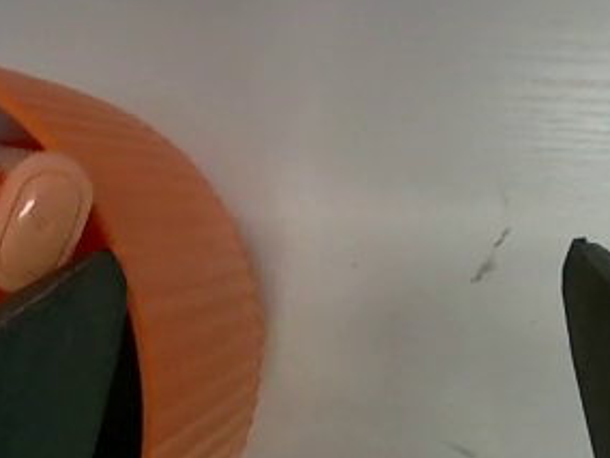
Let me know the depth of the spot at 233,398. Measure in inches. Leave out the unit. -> 8.6
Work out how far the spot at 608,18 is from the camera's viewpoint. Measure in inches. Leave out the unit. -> 9.0
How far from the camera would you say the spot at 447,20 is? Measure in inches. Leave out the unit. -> 9.5
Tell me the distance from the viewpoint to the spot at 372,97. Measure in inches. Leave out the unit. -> 9.8
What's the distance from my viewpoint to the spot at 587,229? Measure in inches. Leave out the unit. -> 9.2
